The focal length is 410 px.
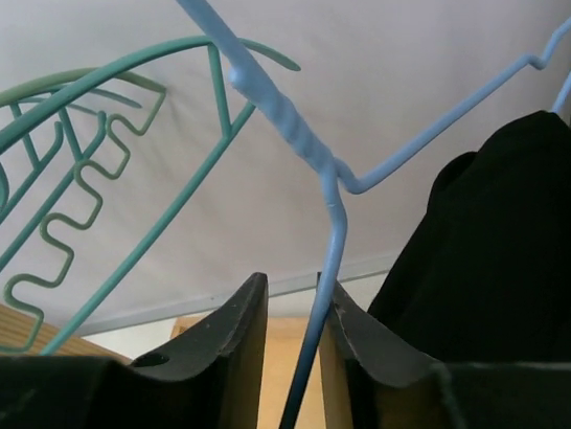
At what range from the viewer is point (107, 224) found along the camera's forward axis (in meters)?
0.563

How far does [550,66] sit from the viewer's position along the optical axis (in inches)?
14.20

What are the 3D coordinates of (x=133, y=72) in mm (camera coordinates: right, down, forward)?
(-132, -123, 362)

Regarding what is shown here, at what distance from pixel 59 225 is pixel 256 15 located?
407 mm

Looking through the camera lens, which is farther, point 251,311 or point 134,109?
point 134,109

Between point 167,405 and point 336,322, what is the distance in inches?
2.29

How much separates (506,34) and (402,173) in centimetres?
17.9

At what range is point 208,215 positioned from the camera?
1.783ft

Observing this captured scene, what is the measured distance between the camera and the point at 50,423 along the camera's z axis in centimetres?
3.1

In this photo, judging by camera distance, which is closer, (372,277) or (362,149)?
(362,149)

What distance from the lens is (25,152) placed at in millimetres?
435

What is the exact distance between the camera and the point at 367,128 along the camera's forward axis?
0.421 metres

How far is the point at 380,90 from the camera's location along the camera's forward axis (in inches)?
15.14

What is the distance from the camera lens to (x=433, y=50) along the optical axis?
1.151ft

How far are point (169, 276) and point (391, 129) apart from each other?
1.433 ft

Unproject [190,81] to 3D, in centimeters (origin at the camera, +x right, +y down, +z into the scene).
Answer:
(-8.5, -12.0, 37.4)

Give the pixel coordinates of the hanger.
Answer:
(336, 220)

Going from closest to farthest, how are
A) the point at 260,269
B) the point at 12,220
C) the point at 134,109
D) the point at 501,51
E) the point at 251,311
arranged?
the point at 251,311 → the point at 501,51 → the point at 134,109 → the point at 12,220 → the point at 260,269
